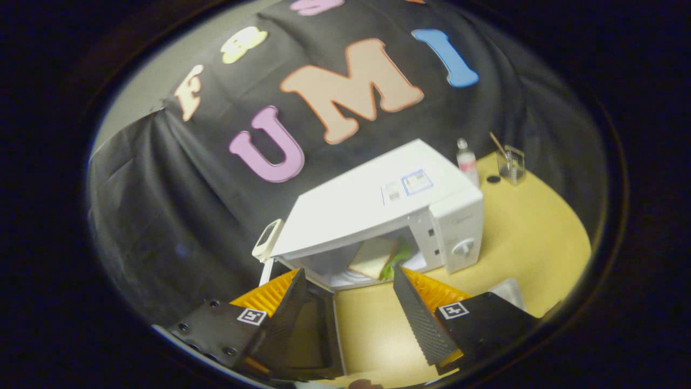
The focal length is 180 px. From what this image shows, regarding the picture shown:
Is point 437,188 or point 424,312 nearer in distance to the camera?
point 424,312

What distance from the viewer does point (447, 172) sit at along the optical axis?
0.317 m

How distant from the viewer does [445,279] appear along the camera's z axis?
36.0 centimetres

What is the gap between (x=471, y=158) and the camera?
0.482m

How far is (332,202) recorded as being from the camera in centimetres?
47.4

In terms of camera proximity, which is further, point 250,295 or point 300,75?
point 300,75

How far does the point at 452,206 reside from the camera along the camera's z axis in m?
0.246

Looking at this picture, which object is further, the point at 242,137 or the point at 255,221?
the point at 255,221

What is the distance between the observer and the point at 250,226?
84.4 cm

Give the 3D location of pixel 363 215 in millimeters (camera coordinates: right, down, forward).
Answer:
(34, 39, 348)

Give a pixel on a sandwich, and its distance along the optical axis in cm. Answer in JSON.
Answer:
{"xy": [375, 256], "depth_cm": 47.7}

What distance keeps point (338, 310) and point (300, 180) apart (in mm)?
592

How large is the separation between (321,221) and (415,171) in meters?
0.266

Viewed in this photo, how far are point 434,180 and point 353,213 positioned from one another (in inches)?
7.51

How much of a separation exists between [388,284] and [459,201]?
344 millimetres

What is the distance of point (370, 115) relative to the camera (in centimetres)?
56.9

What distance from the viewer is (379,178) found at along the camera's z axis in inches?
17.90

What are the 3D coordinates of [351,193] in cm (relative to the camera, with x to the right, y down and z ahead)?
(1.2, -1.5, 46.0)
